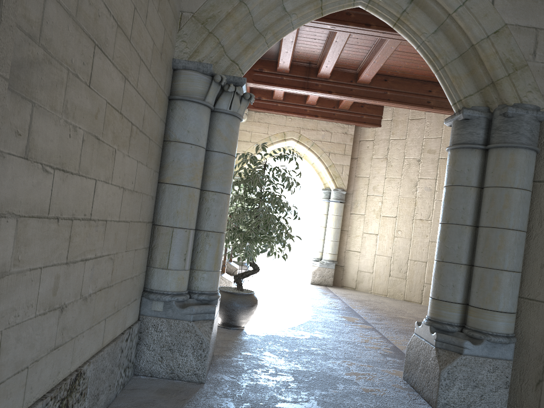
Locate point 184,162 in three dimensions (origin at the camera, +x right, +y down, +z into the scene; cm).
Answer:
(-48, -34, 256)

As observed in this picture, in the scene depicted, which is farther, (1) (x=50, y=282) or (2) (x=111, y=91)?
(2) (x=111, y=91)

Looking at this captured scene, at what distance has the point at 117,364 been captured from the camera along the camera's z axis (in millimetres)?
2157

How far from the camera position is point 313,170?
864 centimetres

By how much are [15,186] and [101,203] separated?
0.62 metres

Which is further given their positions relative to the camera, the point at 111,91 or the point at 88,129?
the point at 111,91

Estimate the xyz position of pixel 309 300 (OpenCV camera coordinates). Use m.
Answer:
(0.51, 1.00, 6.30)

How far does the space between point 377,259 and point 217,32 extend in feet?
20.3

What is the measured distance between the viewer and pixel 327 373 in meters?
3.06

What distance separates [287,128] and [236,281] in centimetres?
491

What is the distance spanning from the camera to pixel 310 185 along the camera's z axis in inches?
406

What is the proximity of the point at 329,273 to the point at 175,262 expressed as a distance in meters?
6.09

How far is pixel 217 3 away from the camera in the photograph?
8.53ft

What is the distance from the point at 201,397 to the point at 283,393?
1.57 feet

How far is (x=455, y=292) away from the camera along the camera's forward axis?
110 inches

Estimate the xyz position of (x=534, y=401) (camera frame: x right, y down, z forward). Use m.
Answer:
(1.46, 0.97, 2.61)

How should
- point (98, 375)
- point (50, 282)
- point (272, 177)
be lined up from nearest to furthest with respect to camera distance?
point (50, 282)
point (98, 375)
point (272, 177)

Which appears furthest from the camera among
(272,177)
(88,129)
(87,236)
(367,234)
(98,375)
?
(367,234)

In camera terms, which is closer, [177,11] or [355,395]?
[177,11]

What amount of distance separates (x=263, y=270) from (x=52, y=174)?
8713 millimetres

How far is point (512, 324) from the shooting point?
265 centimetres

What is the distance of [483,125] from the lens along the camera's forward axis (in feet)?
9.13

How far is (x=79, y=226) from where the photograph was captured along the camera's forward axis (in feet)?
4.99
